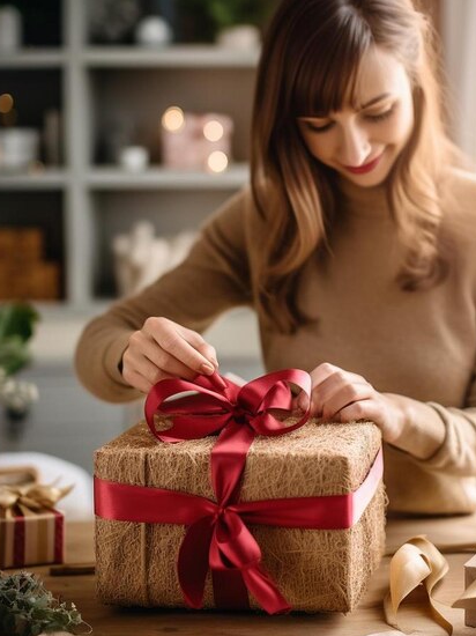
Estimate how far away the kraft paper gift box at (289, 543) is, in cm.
96.8
